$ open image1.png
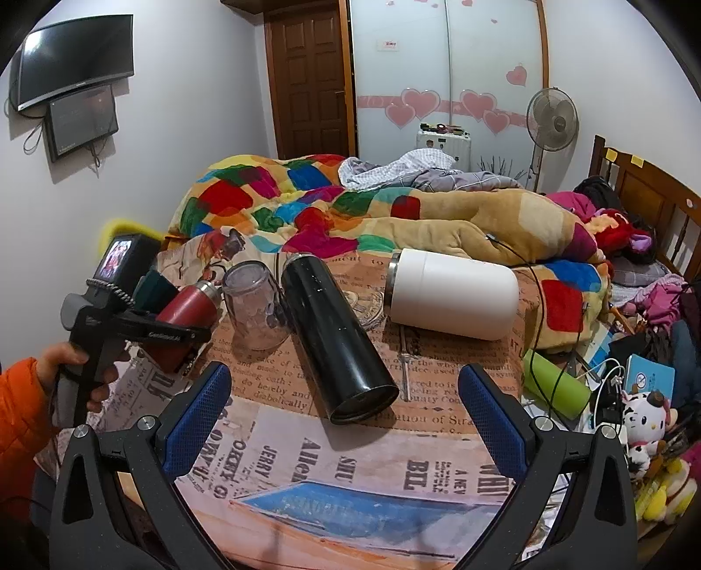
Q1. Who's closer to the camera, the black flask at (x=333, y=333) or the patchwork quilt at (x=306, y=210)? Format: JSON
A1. {"value": "black flask"}

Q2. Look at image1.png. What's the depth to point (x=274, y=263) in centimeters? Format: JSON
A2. {"value_cm": 56.9}

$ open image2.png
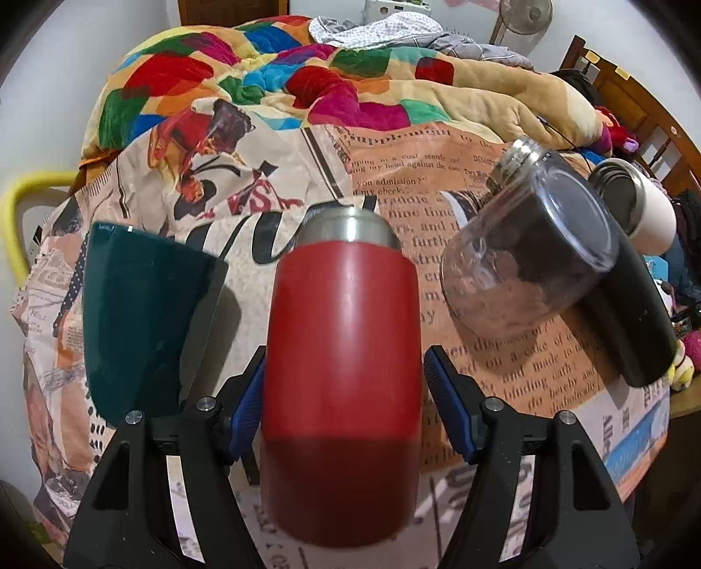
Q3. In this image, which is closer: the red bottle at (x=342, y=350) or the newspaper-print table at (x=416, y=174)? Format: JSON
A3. {"value": "red bottle"}

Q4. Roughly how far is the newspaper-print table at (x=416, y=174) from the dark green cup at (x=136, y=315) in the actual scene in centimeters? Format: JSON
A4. {"value_cm": 30.8}

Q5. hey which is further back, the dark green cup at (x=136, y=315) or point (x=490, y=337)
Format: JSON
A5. {"value": "point (x=490, y=337)"}

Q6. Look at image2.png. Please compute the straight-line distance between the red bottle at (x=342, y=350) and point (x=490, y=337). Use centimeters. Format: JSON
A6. {"value_cm": 10.0}

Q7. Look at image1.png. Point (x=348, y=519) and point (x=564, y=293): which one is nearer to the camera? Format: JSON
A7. {"value": "point (x=348, y=519)"}

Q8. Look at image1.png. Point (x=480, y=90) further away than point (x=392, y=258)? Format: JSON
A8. {"value": true}

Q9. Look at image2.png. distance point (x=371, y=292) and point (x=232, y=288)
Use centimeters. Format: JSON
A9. {"value_cm": 9.4}

